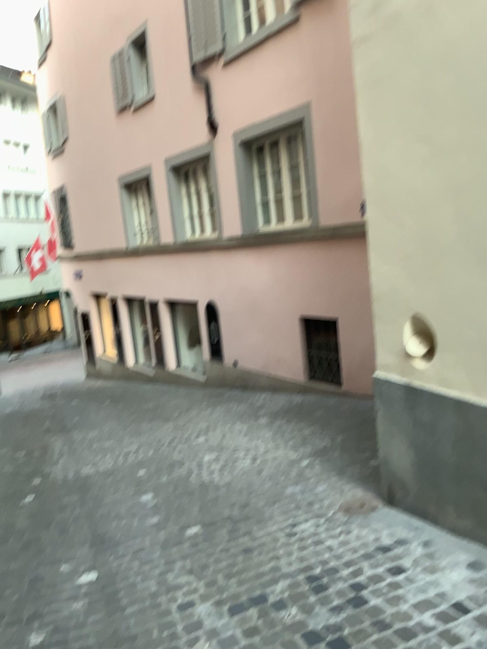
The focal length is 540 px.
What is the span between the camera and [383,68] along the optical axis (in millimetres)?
3016

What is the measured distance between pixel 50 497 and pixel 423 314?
141 inches

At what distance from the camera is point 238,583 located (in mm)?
2918

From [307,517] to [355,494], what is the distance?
1.39ft

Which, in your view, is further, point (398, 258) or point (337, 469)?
point (337, 469)

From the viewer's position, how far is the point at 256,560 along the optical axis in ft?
10.3

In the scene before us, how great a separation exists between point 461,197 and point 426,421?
1.29 metres

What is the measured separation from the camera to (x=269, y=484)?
426 cm

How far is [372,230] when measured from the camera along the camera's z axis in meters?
3.31

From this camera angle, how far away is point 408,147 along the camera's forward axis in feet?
9.67

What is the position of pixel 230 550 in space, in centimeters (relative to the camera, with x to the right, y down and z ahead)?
(-8, 139, 330)

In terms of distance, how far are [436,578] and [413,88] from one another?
2477 mm

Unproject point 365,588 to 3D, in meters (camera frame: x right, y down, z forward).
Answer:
(0.59, 1.30, 2.65)

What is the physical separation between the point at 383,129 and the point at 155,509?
10.3ft

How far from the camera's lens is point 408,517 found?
3.34 meters

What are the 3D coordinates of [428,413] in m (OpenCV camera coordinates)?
(1.06, 0.52, 3.13)

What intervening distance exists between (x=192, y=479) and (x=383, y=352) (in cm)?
217

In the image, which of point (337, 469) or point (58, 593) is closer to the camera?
point (58, 593)

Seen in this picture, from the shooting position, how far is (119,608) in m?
2.88

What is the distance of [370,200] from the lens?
329 cm
